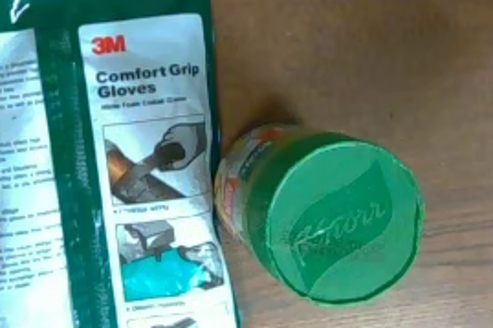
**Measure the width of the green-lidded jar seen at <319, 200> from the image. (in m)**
Around 0.061 metres.

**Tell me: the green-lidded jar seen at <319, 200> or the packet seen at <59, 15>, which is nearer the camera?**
The green-lidded jar.

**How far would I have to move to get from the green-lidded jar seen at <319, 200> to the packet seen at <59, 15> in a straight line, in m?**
Around 0.142 metres.

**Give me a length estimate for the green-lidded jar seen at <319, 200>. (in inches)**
Around 3.5 inches.

